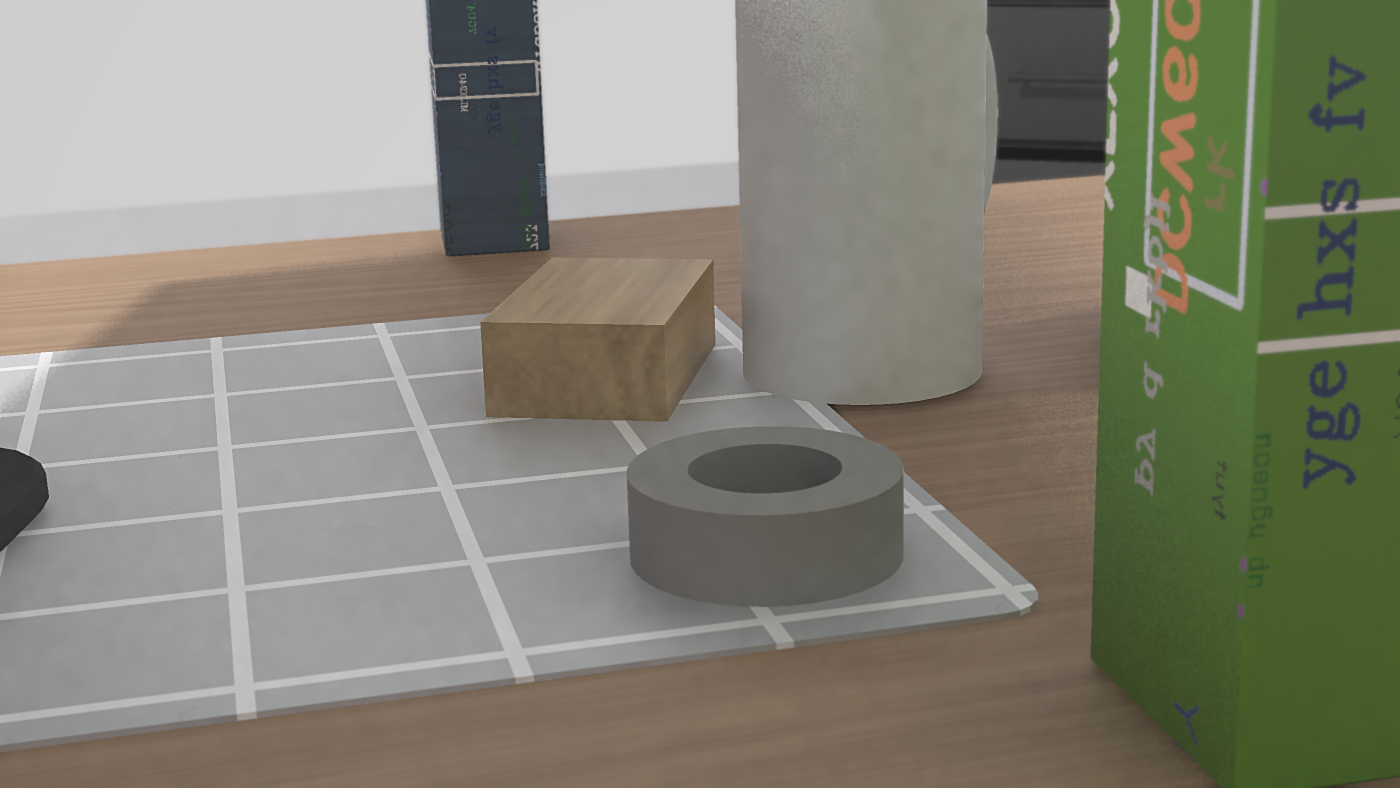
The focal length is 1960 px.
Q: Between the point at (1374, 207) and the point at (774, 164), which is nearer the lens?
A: The point at (1374, 207).
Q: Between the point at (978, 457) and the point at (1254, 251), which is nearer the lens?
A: The point at (1254, 251).
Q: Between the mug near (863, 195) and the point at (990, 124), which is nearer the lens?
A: The mug near (863, 195).
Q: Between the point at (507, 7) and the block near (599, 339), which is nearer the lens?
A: The block near (599, 339).
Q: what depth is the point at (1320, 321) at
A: 11 in.
